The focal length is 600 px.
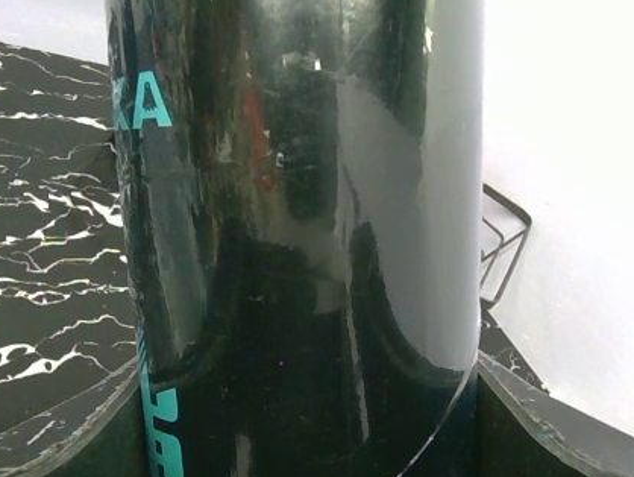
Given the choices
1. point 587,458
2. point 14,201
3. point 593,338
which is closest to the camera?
point 587,458

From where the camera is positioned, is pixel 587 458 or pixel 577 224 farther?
pixel 577 224

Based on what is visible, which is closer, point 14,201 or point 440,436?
point 440,436

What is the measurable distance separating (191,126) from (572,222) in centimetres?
61.6

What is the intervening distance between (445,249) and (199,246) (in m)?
0.037

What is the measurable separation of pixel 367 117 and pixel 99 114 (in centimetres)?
56.0

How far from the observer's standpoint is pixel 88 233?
46.6cm

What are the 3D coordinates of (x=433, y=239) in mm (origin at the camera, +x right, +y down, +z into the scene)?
(18, 0, 91)

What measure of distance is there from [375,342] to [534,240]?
0.622 meters

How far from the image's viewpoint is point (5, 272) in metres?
0.399

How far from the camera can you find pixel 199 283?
0.087 m

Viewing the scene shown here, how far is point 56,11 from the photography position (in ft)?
2.089

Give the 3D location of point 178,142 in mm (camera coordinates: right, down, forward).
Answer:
(-20, -14, 86)

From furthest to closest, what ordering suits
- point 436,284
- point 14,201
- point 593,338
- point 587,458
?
point 593,338 > point 14,201 > point 436,284 > point 587,458

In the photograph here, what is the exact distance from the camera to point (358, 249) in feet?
0.280

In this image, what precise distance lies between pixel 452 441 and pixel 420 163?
4.1 cm

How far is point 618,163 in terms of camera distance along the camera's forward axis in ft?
1.952

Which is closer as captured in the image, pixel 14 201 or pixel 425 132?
pixel 425 132

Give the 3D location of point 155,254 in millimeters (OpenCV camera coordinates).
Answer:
(-25, 3, 91)

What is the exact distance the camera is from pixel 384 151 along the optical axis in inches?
3.38

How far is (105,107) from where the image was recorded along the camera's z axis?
23.74 inches

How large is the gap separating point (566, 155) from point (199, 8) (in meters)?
0.624

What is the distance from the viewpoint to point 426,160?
8.9cm
